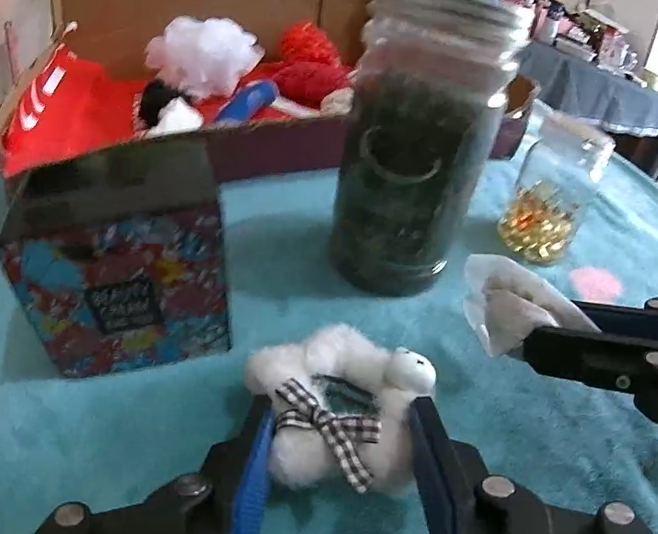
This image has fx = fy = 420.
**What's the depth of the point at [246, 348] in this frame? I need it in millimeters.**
153 mm

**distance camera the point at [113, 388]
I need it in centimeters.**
13.2 cm

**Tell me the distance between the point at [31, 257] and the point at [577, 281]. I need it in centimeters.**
25.1 cm

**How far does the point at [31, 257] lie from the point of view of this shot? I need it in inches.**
3.7 in

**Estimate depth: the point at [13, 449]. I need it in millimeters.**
105 mm

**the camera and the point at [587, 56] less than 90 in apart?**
yes

